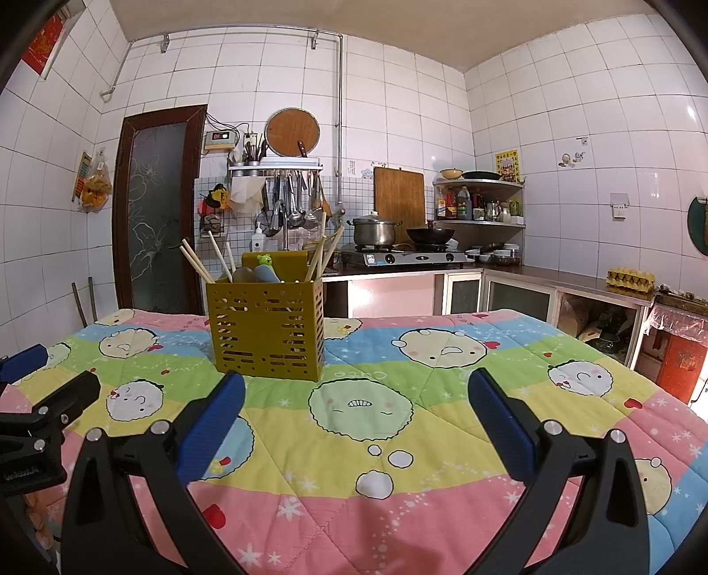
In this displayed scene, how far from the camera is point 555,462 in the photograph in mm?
43

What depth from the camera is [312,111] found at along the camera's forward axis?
1.574 meters

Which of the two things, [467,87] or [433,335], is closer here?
[433,335]

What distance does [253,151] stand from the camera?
1439 millimetres

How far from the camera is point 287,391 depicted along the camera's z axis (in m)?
0.304

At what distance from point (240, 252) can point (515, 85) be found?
2559mm

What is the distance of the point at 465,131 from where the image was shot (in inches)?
82.08

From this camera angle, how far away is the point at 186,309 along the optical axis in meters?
1.522

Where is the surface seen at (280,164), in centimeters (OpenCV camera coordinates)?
(-46.3, -78.2, 152.0)

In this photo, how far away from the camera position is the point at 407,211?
1.953 m

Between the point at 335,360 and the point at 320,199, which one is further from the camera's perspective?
the point at 320,199

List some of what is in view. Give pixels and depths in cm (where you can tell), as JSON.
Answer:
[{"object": "egg carton", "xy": [629, 280]}, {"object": "pot", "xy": [374, 230], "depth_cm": 147.4}]

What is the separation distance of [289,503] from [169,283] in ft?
5.731

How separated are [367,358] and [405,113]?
6.981 feet

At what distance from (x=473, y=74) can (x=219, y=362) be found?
119.38 inches

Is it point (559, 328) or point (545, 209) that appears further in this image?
point (545, 209)

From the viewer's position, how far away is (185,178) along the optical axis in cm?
136.2

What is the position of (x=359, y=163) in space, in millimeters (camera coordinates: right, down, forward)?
(35, -891, 1771)
